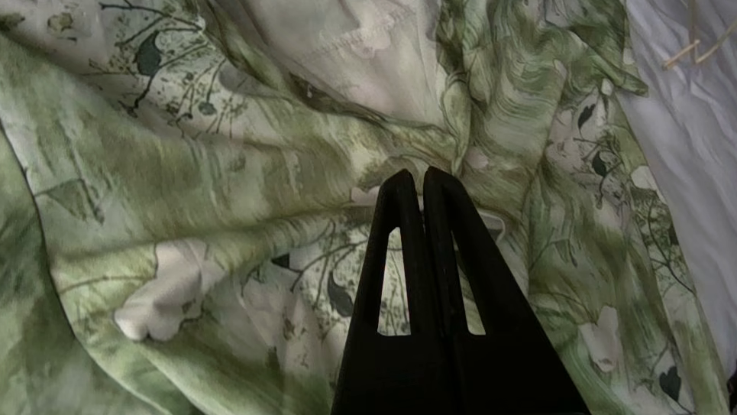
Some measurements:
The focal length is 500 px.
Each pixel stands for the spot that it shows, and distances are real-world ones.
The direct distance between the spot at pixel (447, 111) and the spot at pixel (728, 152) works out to 15.6 in.
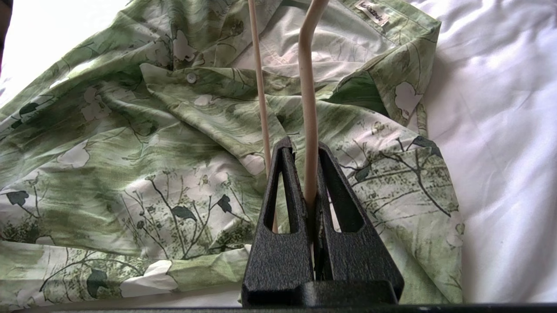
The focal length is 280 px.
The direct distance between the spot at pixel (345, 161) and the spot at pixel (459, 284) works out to 4.8 in.
